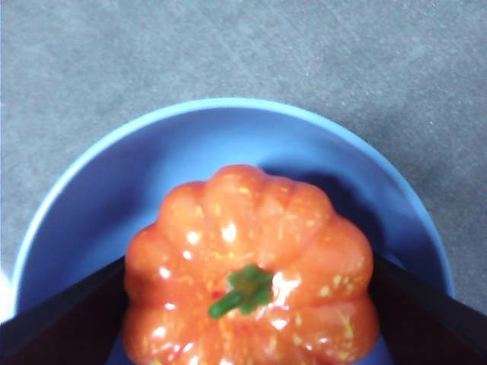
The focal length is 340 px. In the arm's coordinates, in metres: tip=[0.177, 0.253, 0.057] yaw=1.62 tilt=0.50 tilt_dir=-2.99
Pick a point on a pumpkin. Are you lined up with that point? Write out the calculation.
Pumpkin: at (250, 286)
Where the gripper would land: (252, 263)
Gap right in the picture ≈ 0.001 m
Gap up in the picture ≈ -0.002 m
Picture right, in the arm's axes = (cos(yaw), sin(yaw)) = (cos(1.62), sin(1.62)) = (-0.049, 0.999)
Picture up, in the arm's axes = (-sin(yaw), cos(yaw)) = (-0.999, -0.049)
Move = gap right * picture right + gap up * picture up = 0.001 * (-0.049, 0.999) + (-0.002) * (-0.999, -0.049) = (0.002, 0.001) m
Goal = tip + move = (0.177, 0.253) + (0.002, 0.001) = (0.179, 0.254) m
Distance to move = sqrt(0.002^2 + 0.001^2) = 0.002 m
Lined up (within 0.02 m)? 0.002 < 0.02, so yes
